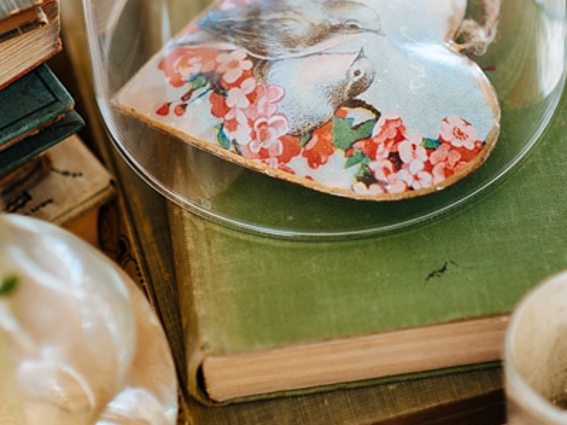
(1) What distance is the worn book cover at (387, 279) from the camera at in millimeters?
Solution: approximately 512 millimetres
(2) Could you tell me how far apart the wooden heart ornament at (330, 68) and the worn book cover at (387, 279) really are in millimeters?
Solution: approximately 70 millimetres
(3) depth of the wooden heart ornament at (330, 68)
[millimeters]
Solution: approximately 552 millimetres
